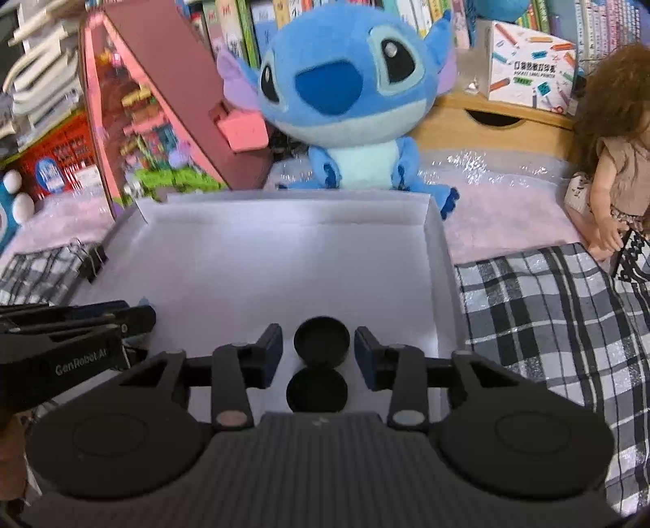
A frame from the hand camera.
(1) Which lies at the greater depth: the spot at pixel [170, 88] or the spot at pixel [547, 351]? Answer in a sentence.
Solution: That's the spot at pixel [170, 88].
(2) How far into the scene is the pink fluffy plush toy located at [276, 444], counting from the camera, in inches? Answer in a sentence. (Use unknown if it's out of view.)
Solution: unknown
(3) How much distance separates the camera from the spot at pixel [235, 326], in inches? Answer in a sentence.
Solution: The depth is 7.7 inches.
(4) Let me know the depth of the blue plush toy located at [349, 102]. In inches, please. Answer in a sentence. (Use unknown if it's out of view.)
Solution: Its depth is about 7.1 inches.
